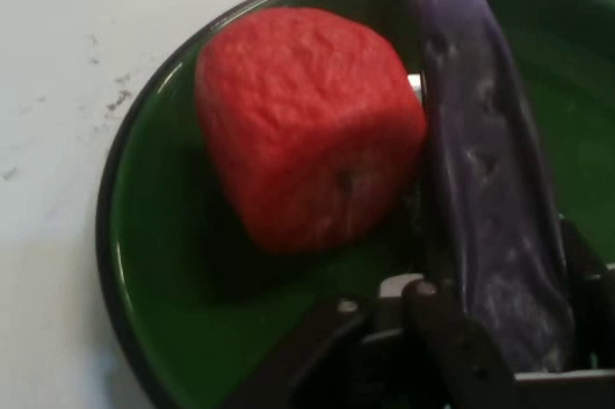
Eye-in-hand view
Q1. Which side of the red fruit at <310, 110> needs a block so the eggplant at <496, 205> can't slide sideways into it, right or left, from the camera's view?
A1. right

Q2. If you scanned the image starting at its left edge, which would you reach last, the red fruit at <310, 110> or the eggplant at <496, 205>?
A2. the eggplant

